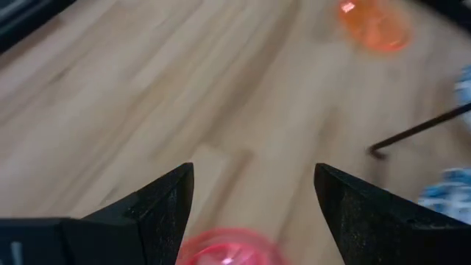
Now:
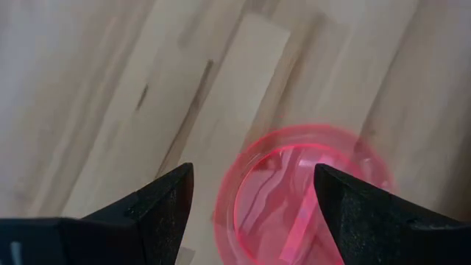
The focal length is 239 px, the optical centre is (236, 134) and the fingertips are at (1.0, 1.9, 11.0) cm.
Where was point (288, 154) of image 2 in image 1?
[221, 249]
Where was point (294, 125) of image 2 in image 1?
[227, 226]
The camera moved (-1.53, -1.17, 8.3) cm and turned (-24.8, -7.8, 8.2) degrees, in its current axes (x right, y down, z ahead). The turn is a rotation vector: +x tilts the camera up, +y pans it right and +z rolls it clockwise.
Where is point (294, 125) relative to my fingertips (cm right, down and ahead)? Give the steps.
Same point in image 1: (227, 226)
Lens distortion: small
With the camera's turn undone = (227, 226) rotated by (24.8, 7.8, -8.2) degrees = (265, 117)
Shift in x = 265 - 294 = -29 px
Pixels from centre = 265 - 236 = 29 px
Depth = (focal length * move right - pixels from centre * move ahead) / shift = (239 * (-1.53) - 29 * 8.3) / (-29) = (-365.67 - 240.7) / (-29) = -606.37 / (-29) = 20.9 cm
Right of the camera = (x - centre x) * depth / focal length = (294 - 236) * 20.9 / 239 = 5.1 cm
Down from the camera = (y - centre y) * depth / focal length = (125 - 134) * 20.9 / 239 = -0.8 cm
From the fingertips = (right, down, depth) - fingertips = (5.1, -0.8, 20.9) - (1.0, 1.9, 11.0) = (4.1, -2.7, 9.9) cm
If I closed now, would that point be between the fingertips? no
